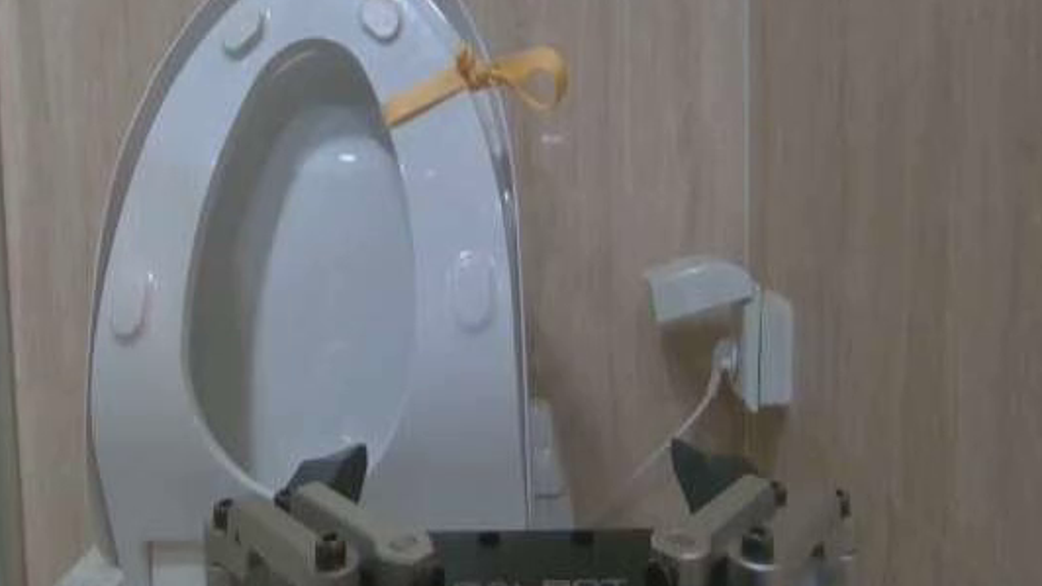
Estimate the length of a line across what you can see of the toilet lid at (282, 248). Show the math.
Real size ≈ 36.6 cm
Edges: (101, 258), (514, 236)
Size in the image = √((514 − 101)² + (258 − 236)²) = 414 px
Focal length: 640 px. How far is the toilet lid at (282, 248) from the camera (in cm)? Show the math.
Distance = focal length × real size / size in the image = 640 × 36.6 / 414 = 56.6 cm
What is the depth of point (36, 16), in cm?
87.5
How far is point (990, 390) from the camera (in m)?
0.372
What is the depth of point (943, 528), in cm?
41.5
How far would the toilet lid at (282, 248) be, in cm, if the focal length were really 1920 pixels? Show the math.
Distance = focal length × real size / size in the image = 1920 × 36.6 / 414 = 169.7 cm
